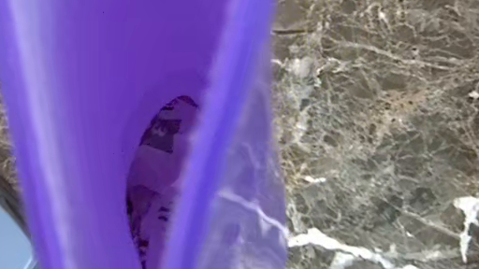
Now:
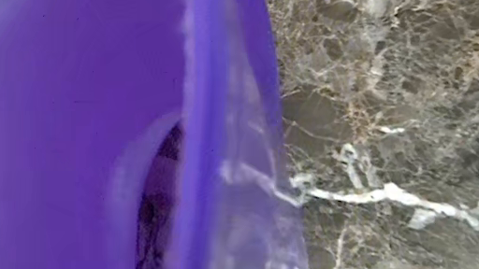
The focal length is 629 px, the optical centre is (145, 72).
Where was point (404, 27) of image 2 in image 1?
[325, 87]
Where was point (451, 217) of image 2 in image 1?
[367, 259]
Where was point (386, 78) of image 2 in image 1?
[310, 132]
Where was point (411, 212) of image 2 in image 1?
[332, 255]
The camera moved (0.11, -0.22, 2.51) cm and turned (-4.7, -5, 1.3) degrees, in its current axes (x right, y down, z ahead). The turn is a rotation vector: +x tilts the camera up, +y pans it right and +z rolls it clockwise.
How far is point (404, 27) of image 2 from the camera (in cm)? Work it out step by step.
Same point in image 1: (325, 87)
Lens distortion: small
Corrected for the turn = (325, 87) rotated by (4.7, 5, -1.3) degrees = (386, 30)
Disparity in x = 386 - 404 = -18 px
Pixels from centre = 386 - 145 = 241 px
Depth = (focal length * move right - pixels from centre * move ahead) / disparity = (629 * 0.11 - 241 * 2.51) / (-18) = (69.19 - 604.91) / (-18) = -535.72 / (-18) = 29.8 cm
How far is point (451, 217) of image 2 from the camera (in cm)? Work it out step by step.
Same point in image 1: (367, 259)
Lens distortion: small, but non-square pixels can throw off triangulation
Depth ~ 29.6 cm
